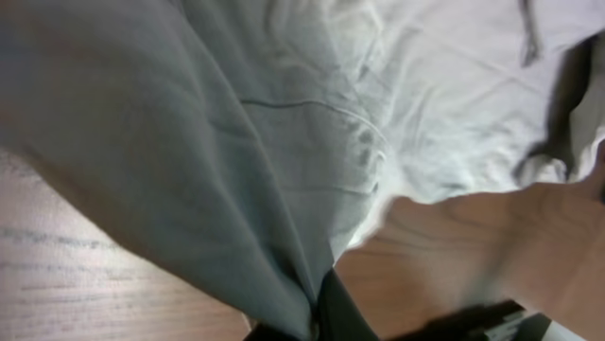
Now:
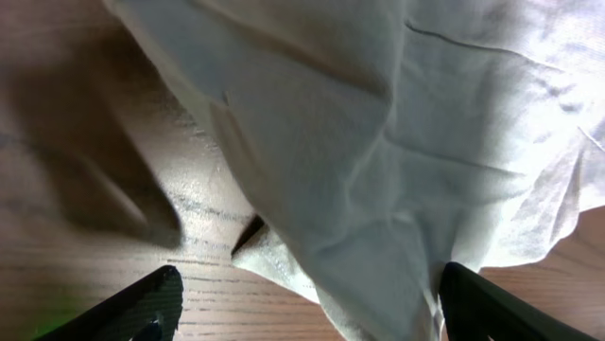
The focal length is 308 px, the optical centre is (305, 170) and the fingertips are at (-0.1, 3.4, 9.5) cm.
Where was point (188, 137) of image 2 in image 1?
[28, 186]
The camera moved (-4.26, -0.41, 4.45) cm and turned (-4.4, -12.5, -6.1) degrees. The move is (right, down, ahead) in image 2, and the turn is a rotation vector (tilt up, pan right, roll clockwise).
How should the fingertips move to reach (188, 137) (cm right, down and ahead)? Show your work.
In image 1: (28, 186)
Lens distortion: small
Without the rotation = (28, 186) rotated by (4.4, 12.5, 6.1) degrees = (132, 140)
Shift in x = 132 - 188 = -56 px
Pixels from centre = 132 - 305 = -173 px
Depth = (focal length * move right - pixels from centre * move ahead) / shift = (308 * (-4.26) - (-173) * 4.45) / (-56) = (-1312.08 - (-769.85)) / (-56) = -542.23 / (-56) = 9.7 cm
Right of the camera = (x - centre x) * depth / focal length = (188 - 305) * 9.7 / 308 = -3.7 cm
Down from the camera = (y - centre y) * depth / focal length = (137 - 170) * 9.7 / 308 = -1.0 cm
From the fingertips = (right, down, depth) - fingertips = (-3.7, -1.0, 9.7) - (-0.1, 3.4, 9.5) = (-3.6, -4.4, 0.2) cm
Between the fingers? no
